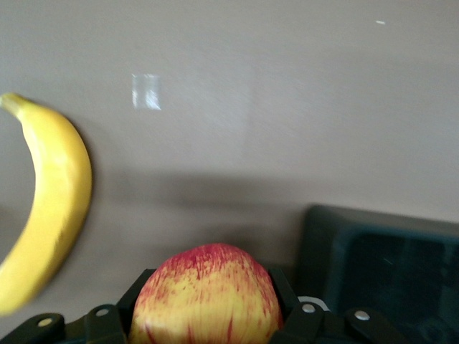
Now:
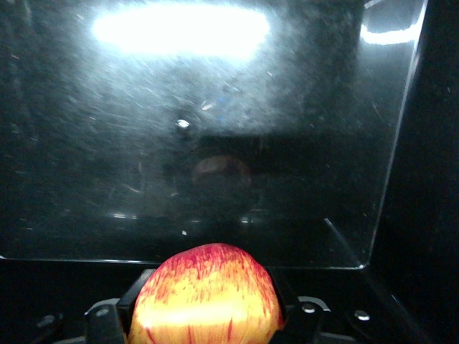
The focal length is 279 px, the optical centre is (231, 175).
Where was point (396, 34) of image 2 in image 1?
out of view
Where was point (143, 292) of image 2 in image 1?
on the gripper
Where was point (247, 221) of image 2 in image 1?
out of view
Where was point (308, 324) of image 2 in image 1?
on the gripper
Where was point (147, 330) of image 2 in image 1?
on the gripper
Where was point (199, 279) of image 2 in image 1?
moved
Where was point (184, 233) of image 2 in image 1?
out of view
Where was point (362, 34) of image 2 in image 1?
out of view
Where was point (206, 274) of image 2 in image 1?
moved
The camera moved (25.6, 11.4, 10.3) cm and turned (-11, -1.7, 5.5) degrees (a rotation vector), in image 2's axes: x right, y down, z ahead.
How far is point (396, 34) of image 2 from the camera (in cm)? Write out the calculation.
Match in image 1: out of view, so can't triangulate
Estimated depth ≈ 17.2 cm
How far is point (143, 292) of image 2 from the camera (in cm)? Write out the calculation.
Match in image 1: it moves with the camera, so can't triangulate
Estimated depth ≈ 11.7 cm
